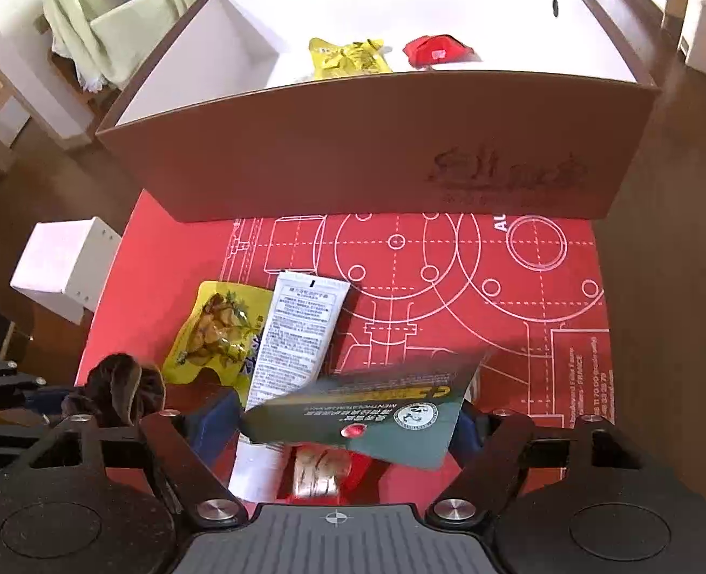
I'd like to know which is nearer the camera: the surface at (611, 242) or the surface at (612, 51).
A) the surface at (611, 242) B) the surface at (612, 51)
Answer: B)
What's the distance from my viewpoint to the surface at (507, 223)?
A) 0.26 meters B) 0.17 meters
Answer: A)
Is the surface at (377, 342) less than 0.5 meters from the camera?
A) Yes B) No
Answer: A)
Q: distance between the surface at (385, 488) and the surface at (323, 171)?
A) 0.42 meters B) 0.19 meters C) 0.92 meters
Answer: B)
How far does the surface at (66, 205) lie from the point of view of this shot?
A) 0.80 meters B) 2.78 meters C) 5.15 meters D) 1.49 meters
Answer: D)
